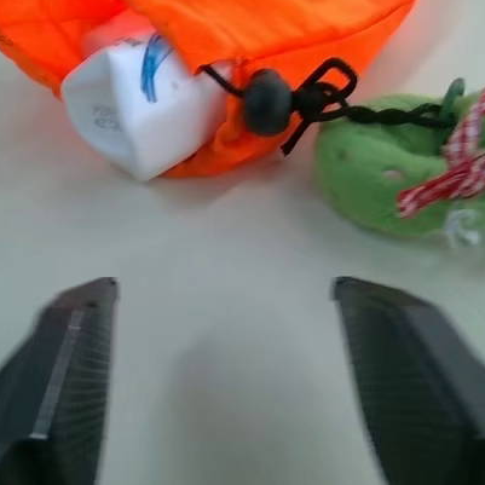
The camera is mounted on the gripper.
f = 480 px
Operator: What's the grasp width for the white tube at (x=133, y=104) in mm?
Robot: The real-world width of the white tube at (x=133, y=104) is close to 45 millimetres.
